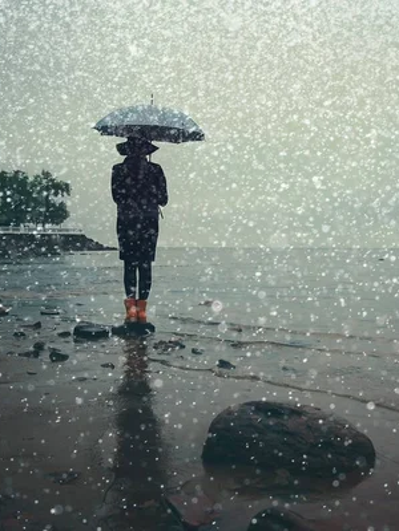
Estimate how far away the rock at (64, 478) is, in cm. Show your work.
Edge pixels: (49, 478), (81, 474)
True size ≈ 20.5 cm
Size in the image = √((81 - 49)² + (478 - 474)²) = 32 px
Focal length ≈ 510 px
Depth = focal length × true size / size in the image = 510 × 20.5 / 32 = 326.7 cm
